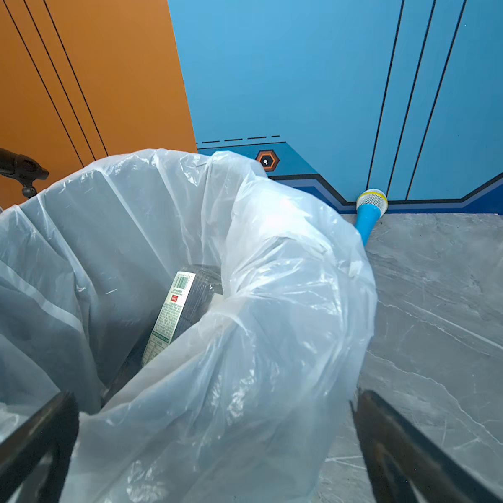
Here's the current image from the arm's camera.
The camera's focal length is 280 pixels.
- Range to the labelled bottle near 179,304?
- 29 cm.
- Sideways, where's the labelled bottle near 179,304 compared to the fingertips?
- 3 cm left.
